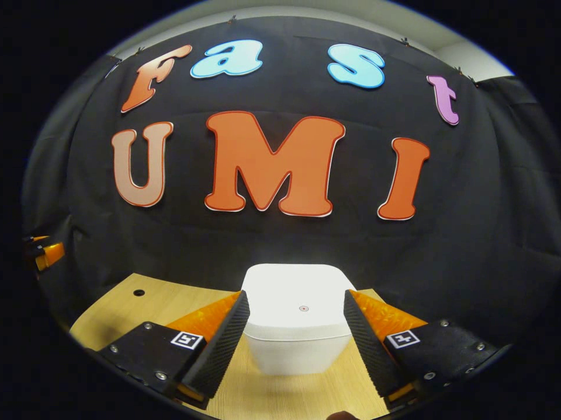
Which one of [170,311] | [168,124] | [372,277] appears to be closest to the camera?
[168,124]

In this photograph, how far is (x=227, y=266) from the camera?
55.7cm

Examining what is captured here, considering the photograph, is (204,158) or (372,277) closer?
(204,158)

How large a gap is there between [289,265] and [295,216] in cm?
16.7

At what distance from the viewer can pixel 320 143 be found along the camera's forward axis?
425 mm

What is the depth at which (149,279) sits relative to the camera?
1.977 feet

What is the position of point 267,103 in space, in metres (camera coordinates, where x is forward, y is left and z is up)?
(0.400, 0.037, 0.302)

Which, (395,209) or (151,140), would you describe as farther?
(395,209)

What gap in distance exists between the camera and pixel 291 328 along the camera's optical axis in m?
0.211

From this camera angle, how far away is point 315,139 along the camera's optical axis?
1.383 feet

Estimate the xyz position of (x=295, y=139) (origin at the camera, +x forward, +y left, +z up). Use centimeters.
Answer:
(41.9, -3.3, 19.2)

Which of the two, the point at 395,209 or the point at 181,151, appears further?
the point at 395,209

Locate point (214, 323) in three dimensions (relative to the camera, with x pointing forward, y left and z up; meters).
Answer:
(0.090, 0.042, -0.078)

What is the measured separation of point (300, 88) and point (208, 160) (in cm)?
32.1

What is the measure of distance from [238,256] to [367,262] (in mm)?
427

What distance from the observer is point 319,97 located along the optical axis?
1.334ft

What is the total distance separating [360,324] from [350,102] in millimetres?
552

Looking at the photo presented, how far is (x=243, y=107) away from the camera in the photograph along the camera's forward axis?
15.64 inches

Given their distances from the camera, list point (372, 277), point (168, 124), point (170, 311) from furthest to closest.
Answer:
point (372, 277) → point (170, 311) → point (168, 124)

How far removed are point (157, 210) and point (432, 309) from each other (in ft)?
3.629

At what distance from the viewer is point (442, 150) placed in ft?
1.512

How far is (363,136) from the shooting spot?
0.434 m

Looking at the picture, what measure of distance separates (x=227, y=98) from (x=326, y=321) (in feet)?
1.871
